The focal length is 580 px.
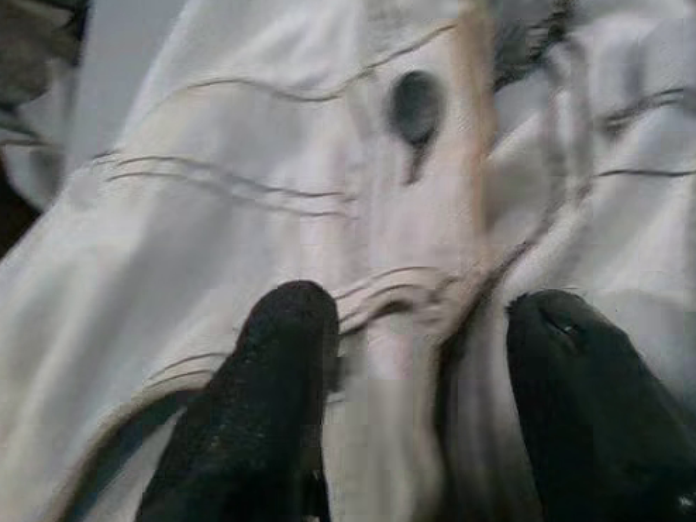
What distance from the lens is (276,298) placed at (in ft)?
0.30

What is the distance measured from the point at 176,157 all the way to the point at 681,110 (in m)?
0.13

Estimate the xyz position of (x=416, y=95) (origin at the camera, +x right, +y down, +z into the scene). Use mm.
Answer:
(16, -40, 138)

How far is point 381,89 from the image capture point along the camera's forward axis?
0.15m

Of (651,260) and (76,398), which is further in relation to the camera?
(76,398)

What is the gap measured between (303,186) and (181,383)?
2.43 inches

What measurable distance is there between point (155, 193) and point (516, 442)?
0.12 m

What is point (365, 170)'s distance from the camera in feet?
0.48

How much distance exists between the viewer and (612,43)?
11.2 centimetres

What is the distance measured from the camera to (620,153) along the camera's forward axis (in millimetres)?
105

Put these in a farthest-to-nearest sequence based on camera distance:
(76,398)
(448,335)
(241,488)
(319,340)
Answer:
(76,398) → (448,335) → (319,340) → (241,488)

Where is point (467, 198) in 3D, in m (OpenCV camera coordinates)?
(0.025, -0.013, 0.120)

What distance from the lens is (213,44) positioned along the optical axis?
0.633 feet

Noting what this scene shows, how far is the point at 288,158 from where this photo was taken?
0.17 meters

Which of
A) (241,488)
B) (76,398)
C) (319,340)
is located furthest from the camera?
(76,398)

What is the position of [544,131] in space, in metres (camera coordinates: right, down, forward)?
(0.041, -0.027, 0.117)

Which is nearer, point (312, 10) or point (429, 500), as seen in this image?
point (429, 500)

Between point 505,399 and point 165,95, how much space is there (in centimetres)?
14.8

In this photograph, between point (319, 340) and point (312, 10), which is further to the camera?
point (312, 10)

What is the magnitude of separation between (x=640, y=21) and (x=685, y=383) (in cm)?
6.8

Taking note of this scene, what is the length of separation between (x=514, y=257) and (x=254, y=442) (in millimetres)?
70

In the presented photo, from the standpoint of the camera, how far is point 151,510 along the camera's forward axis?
5.9 cm

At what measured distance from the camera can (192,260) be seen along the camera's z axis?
0.522 feet
